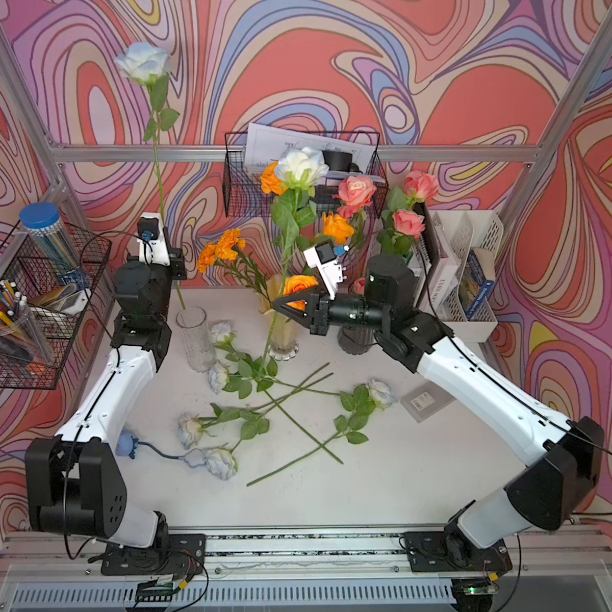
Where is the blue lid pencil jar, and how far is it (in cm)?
(44, 223), 71.2 cm
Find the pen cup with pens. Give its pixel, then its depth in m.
(5, 323), 0.604 m
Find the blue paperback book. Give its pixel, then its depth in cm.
(475, 288), 102.5 cm
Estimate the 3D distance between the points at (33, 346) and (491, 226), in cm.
116.2
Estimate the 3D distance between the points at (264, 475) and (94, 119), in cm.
91.2
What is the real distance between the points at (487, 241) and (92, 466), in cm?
112.1
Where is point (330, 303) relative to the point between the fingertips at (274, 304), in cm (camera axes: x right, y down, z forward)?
9.3, 0.0, -5.0
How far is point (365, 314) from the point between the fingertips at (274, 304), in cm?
16.1
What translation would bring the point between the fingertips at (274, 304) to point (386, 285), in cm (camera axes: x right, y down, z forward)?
16.4, -2.2, -11.4
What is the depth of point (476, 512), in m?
0.604
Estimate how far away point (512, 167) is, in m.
0.962
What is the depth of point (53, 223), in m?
0.718
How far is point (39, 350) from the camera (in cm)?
70.0
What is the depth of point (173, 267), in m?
0.695
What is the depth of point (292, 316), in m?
0.647
